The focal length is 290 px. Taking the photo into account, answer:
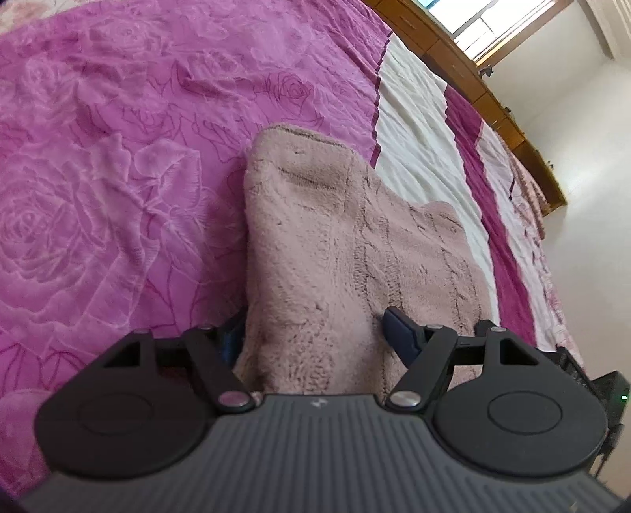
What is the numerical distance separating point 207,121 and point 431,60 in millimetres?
2371

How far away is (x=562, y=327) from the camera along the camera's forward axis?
0.618 meters

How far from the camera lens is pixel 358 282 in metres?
0.154

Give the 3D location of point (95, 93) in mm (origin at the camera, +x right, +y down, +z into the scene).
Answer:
(-163, -108, 144)

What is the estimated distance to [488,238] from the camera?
1.645 feet

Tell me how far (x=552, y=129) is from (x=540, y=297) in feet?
8.749

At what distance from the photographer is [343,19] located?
63.7 cm

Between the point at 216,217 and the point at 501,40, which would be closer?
the point at 216,217

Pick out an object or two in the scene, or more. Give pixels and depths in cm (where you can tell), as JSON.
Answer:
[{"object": "wooden ledge", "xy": [473, 75], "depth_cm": 191.3}, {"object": "pink cable-knit garment", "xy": [347, 245]}]

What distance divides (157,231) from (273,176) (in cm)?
7.2

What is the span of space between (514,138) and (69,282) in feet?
9.015

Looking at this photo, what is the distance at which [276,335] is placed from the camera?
0.358 feet

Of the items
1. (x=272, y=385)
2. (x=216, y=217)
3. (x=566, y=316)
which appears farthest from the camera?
(x=566, y=316)

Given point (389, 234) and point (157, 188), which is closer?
point (157, 188)

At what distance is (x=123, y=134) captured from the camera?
0.479ft

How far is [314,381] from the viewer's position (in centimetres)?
10.8

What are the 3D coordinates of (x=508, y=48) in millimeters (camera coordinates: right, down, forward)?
(1821, -1871, 1910)

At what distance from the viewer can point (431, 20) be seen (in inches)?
72.39
